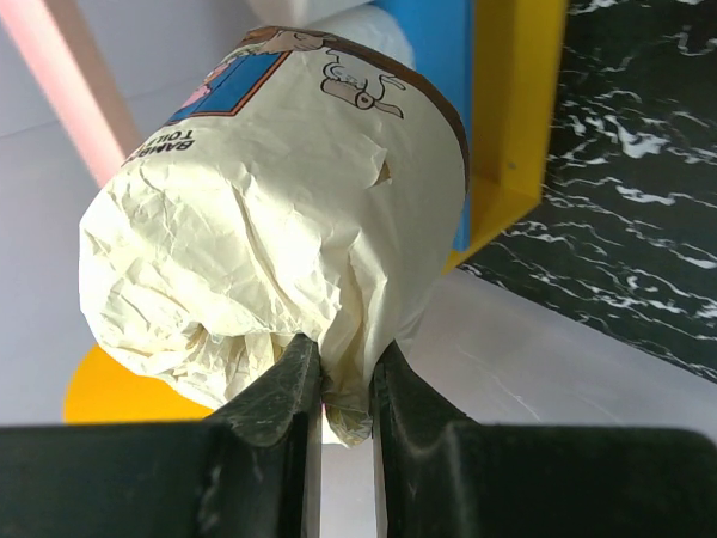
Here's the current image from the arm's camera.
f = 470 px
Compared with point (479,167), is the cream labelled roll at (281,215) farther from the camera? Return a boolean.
false

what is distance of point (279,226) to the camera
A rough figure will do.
11 centimeters

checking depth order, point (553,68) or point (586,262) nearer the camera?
point (553,68)

